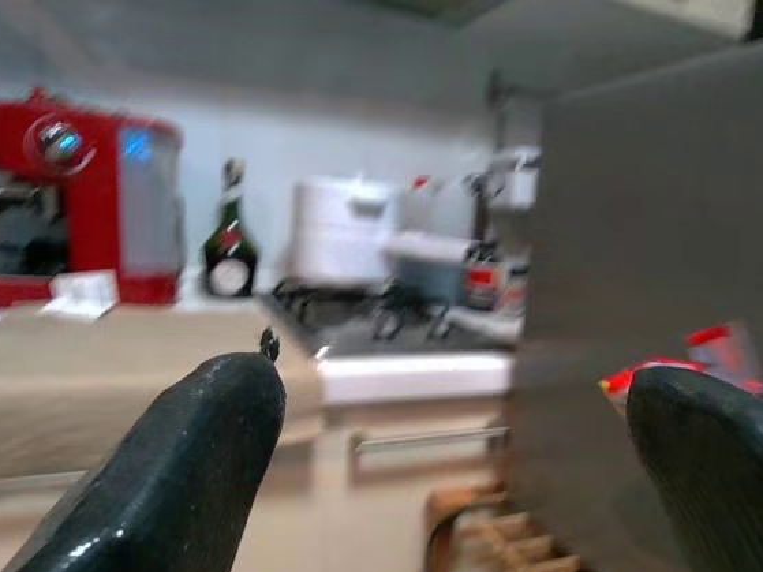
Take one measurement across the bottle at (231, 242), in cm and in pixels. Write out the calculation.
Real size ~ 23.8 cm
Edges: (231, 159), (231, 296)
Apparent size = 296 - 159 = 137 px
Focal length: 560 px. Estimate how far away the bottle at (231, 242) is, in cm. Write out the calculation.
Distance from the camera = focal length * real size / apparent size = 560 * 23.8 / 137 = 97.3 cm
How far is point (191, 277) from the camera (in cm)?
106.8
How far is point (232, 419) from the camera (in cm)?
7.9
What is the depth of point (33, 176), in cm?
75.4
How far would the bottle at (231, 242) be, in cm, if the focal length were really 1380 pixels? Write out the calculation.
Distance from the camera = focal length * real size / apparent size = 1380 * 23.8 / 137 = 239.7 cm
